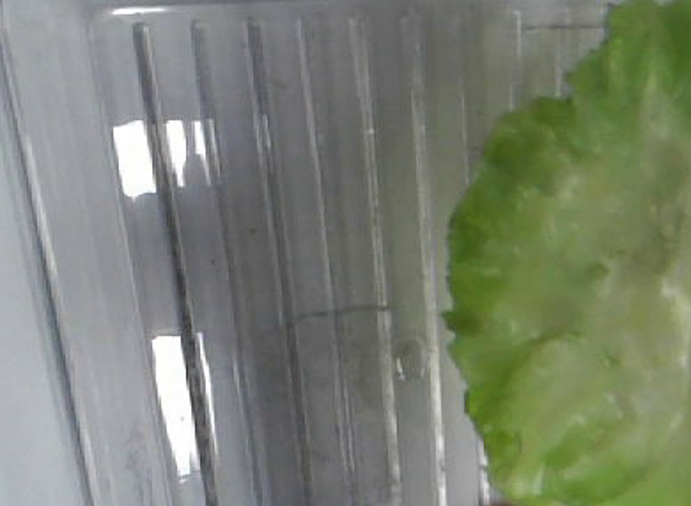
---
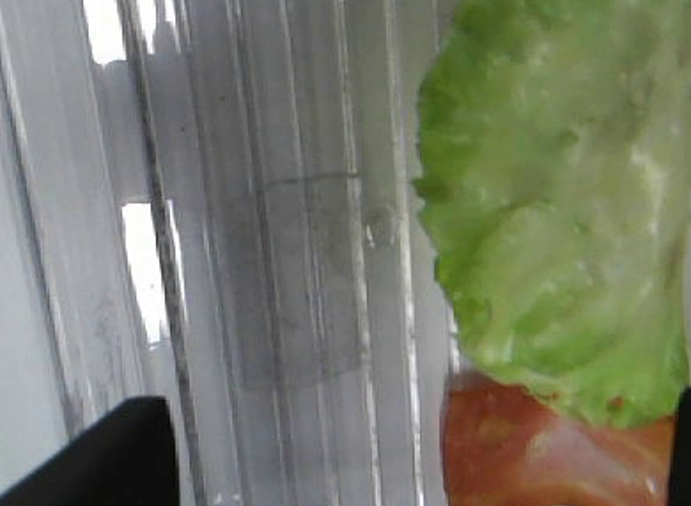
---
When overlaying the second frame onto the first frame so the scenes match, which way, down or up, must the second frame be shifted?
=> Down
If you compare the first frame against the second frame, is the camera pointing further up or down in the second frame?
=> Down
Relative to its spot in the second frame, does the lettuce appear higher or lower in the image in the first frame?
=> Lower
